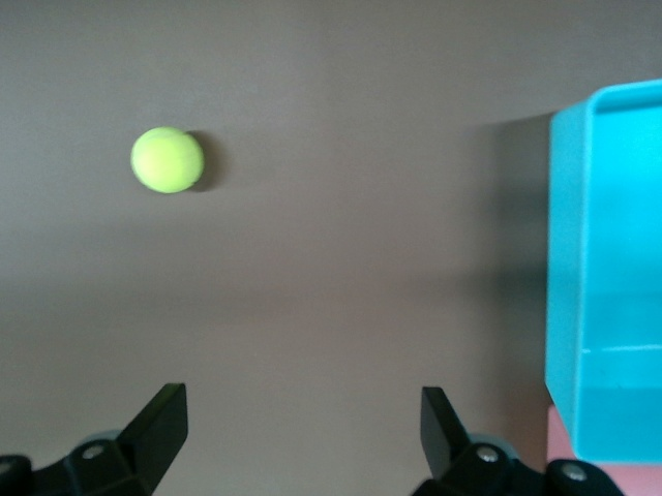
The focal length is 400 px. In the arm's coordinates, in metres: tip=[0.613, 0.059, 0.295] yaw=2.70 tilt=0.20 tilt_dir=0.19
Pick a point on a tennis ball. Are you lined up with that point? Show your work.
Tennis ball: pixel (167, 155)
Going straight down, the gripper lands at: (363, 242)
Gap right in the picture ~ -0.187 m
Gap up in the picture ~ 0.098 m
Picture right, in the arm's axes = (cos(yaw), sin(yaw)) = (cos(2.70), sin(2.70)) = (-0.904, 0.427)
Picture up, in the arm's axes = (-sin(yaw), cos(yaw)) = (-0.427, -0.904)
Move = gap right * picture right + gap up * picture up = -0.187 * (-0.904, 0.427) + 0.098 * (-0.427, -0.904) = (0.127, -0.168) m
Goal = tip + move = (0.613, 0.059) + (0.127, -0.168) = (0.740, -0.109) m
Length of the move = sqrt(0.127**2 + (-0.168)**2) = 0.211 m
Lined up (within 0.02 m)? 0.211 >= 0.02, so no
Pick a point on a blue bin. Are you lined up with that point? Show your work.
Blue bin: pixel (603, 374)
Going straight down, the gripper lands at: (363, 242)
Gap right in the picture ~ 0.266 m
Gap up in the picture ~ -0.144 m
Picture right, in the arm's axes = (cos(yaw), sin(yaw)) = (cos(2.70), sin(2.70)) = (-0.904, 0.427)
Picture up, in the arm's axes = (-sin(yaw), cos(yaw)) = (-0.427, -0.904)
Move = gap right * picture right + gap up * picture up = 0.266 * (-0.904, 0.427) + (-0.144) * (-0.427, -0.904) = (-0.179, 0.244) m
Goal = tip + move = (0.613, 0.059) + (-0.179, 0.244) = (0.434, 0.303) m
Length of the move = sqrt((-0.179)**2 + 0.244**2) = 0.303 m
Lined up (within 0.02 m)? 0.303 >= 0.02, so no
